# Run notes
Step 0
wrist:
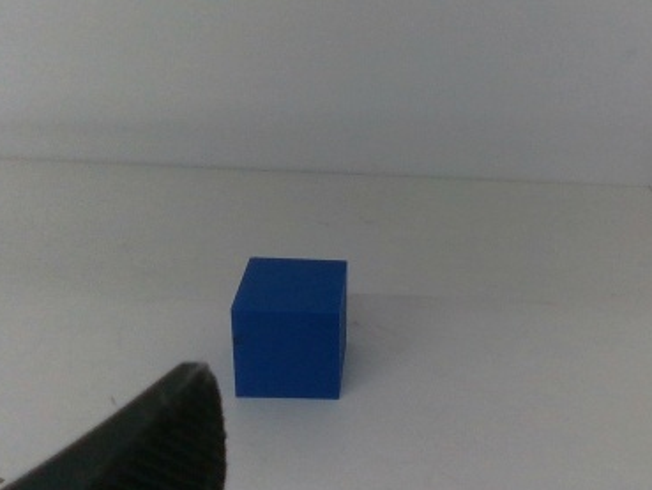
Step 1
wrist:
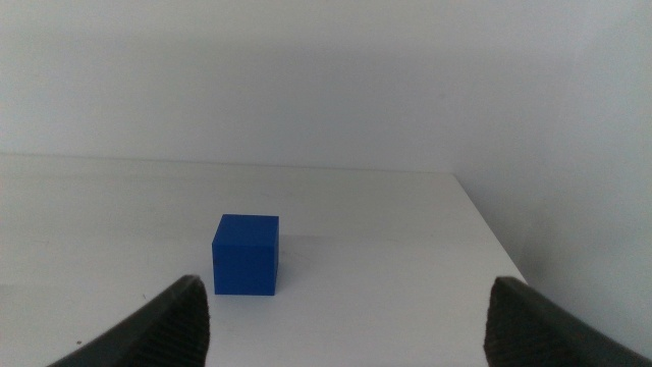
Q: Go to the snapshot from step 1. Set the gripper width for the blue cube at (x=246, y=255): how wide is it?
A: 5.4 centimeters
